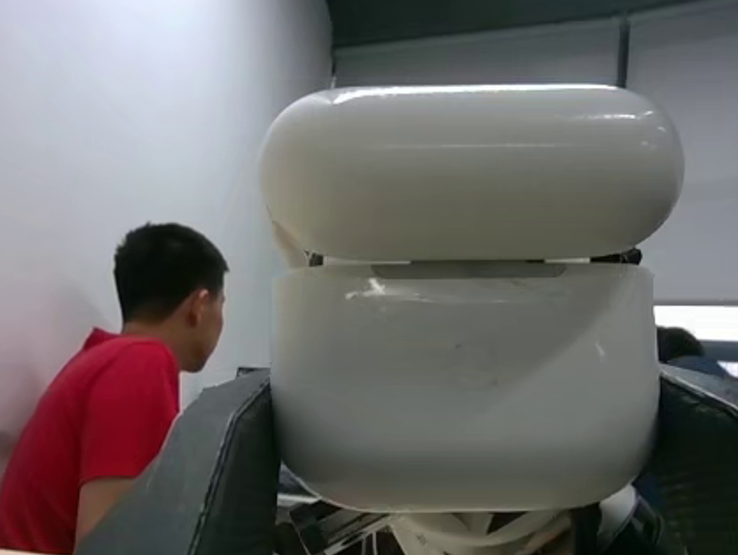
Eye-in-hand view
From where this photo was taken, how far away is the point at (636, 322)?
A. 0.05 meters
B. 0.09 meters
Answer: B.
Camera distance of the point at (546, 243)?
A. 0.09 meters
B. 0.18 meters
Answer: A.
Any idea how far the point at (87, 432) is from the point at (546, 243)?
A. 5.36 meters
B. 1.75 meters
C. 3.06 meters
D. 1.00 meters
Answer: D.
Which lies at a shorter distance from the camera: the point at (87, 432) or the point at (604, 370)?
A. the point at (604, 370)
B. the point at (87, 432)
Answer: A.
